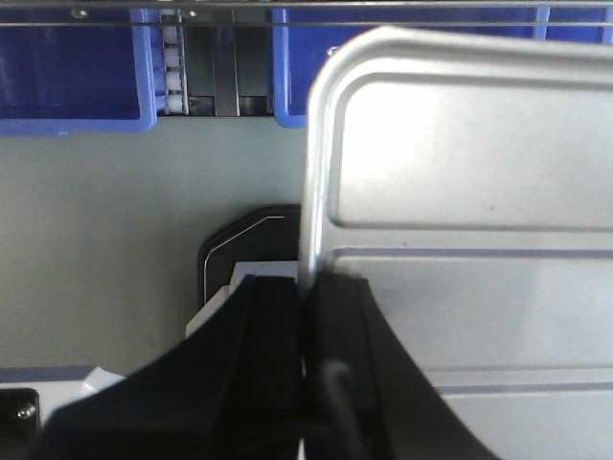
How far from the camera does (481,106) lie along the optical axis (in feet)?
0.448

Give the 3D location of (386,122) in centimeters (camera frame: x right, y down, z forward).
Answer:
(2.6, -2.5, 13.5)

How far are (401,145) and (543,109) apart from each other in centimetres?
4.3

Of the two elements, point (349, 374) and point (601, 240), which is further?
point (601, 240)

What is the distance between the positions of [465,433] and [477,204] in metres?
0.088

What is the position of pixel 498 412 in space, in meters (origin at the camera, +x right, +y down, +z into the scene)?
(0.072, 0.071, 0.166)

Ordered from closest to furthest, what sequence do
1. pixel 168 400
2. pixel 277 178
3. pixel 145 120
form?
1. pixel 168 400
2. pixel 145 120
3. pixel 277 178

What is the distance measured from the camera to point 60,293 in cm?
106.6

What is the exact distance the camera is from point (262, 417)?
77mm

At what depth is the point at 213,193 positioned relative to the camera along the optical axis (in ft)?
3.321

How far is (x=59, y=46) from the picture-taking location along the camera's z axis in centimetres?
80.0

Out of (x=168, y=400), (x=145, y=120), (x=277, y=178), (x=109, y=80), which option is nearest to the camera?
(x=168, y=400)

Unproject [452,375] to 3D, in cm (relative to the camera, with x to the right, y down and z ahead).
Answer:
(5.4, 5.6, 16.1)

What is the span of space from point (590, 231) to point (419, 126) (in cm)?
6.8

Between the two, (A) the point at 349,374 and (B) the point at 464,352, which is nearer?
(A) the point at 349,374

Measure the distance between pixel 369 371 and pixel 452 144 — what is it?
0.080 m

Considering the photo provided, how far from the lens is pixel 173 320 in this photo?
107.9cm

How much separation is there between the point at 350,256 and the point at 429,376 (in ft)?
0.177

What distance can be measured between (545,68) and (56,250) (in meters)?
1.094

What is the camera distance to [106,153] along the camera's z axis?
997mm

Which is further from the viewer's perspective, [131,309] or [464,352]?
[131,309]

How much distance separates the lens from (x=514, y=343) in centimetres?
15.9

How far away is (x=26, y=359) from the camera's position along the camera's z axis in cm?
109.9
